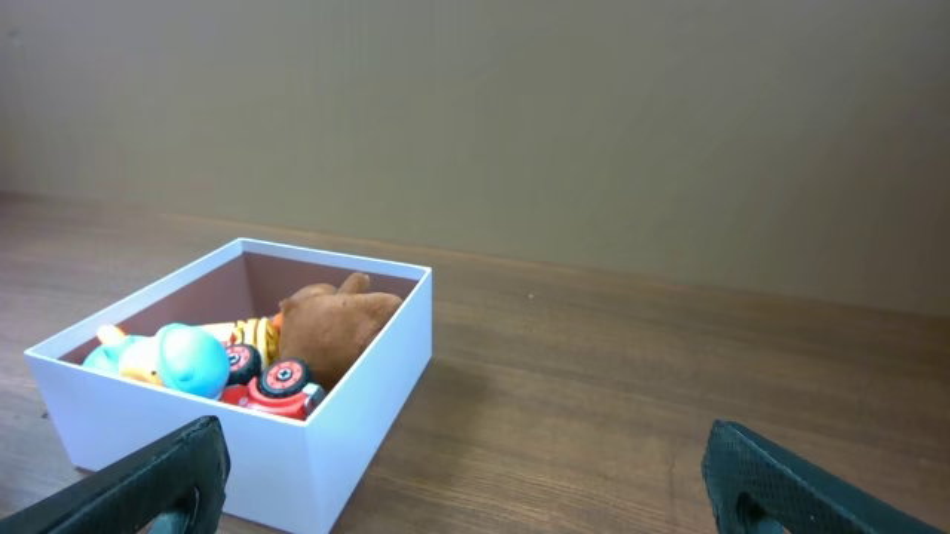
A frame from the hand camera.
[request] The box at (x=299, y=459) is on the left or the right of the end effector? Reply in plain English.
[reply] Left, judging by the image.
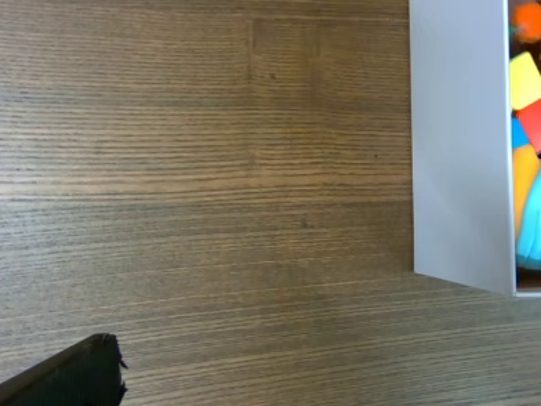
[request] The cube at (x=527, y=89) is on the left or the right of the end effector? Reply in plain English.
[reply] Right, judging by the image.
